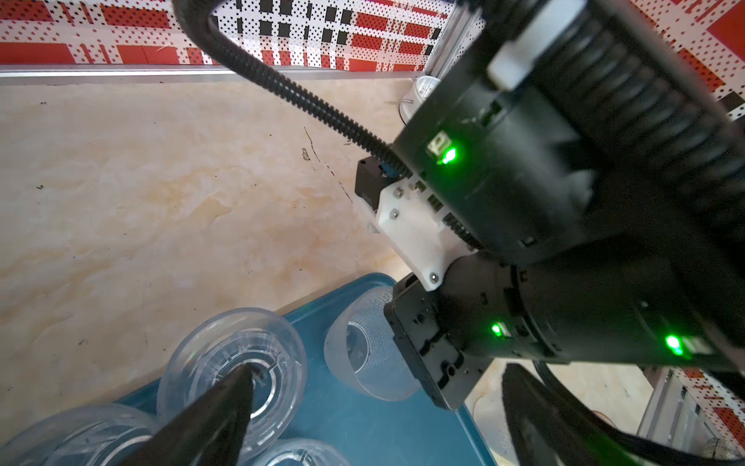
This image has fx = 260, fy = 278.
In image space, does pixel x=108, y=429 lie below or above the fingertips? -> below
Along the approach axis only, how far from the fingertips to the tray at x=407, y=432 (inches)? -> 3.6 inches
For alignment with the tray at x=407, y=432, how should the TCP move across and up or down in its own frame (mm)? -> 32 millimeters to the right / 210 millimeters down
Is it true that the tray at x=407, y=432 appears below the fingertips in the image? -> yes
